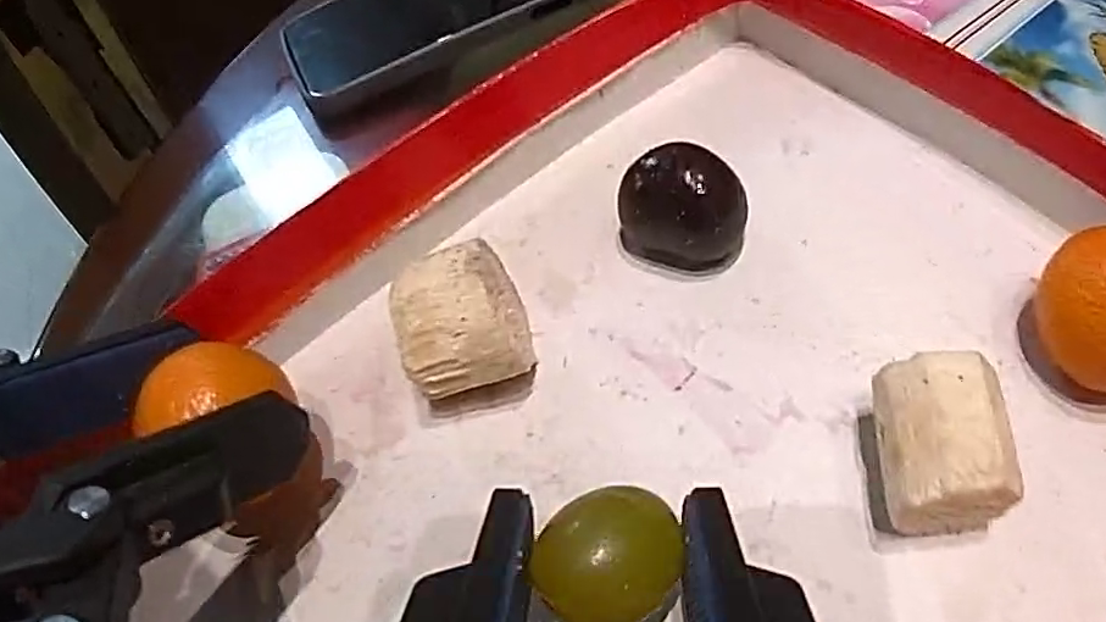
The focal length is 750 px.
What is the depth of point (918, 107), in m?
0.187
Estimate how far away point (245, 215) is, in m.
0.229
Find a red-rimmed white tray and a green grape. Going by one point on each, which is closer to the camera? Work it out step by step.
Red-rimmed white tray: at (911, 190), depth ~ 18.3 cm
Green grape: at (606, 559), depth ~ 11.1 cm
Depths: 11.1 < 18.3
Answer: green grape
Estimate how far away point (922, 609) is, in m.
0.125
